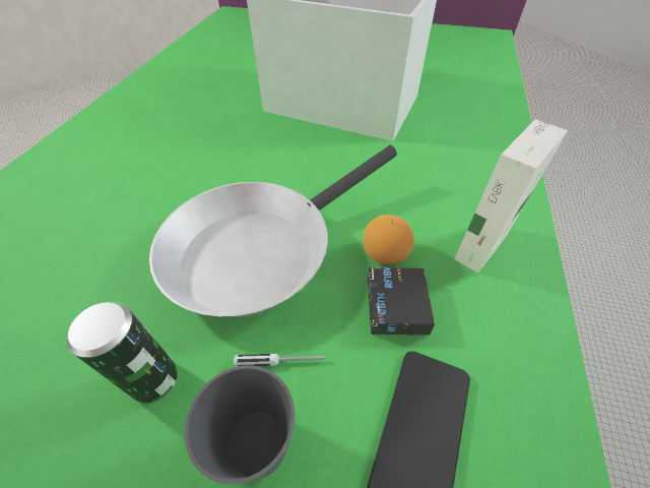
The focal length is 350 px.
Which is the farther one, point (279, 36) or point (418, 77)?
point (418, 77)

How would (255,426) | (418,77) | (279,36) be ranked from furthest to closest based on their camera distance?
(418,77)
(279,36)
(255,426)

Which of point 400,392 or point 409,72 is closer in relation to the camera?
point 400,392

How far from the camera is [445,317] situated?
1.496 ft

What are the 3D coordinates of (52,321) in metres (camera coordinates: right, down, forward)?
(-0.352, 0.100, 0.455)

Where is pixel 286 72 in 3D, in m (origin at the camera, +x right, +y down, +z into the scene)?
(-0.075, -0.338, 0.698)

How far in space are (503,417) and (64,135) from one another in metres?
0.91

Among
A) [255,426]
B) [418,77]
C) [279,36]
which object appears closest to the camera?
[255,426]

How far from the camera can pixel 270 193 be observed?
56.3 cm

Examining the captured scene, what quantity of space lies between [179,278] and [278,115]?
1.476 feet

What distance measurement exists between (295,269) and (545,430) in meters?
0.34

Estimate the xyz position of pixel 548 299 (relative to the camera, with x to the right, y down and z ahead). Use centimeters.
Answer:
(30.0, 7.4, 47.3)

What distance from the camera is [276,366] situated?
41.6cm

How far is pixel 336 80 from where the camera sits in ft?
2.19

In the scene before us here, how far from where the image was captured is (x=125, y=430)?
373 millimetres

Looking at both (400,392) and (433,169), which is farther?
(433,169)

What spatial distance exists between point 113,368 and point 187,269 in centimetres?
20.4

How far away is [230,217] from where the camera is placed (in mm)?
570

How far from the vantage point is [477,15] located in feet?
3.56

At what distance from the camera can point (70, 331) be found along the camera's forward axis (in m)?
0.30

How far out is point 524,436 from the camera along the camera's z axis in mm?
367

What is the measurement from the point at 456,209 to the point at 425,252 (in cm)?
11.3

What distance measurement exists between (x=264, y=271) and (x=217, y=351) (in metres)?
0.12
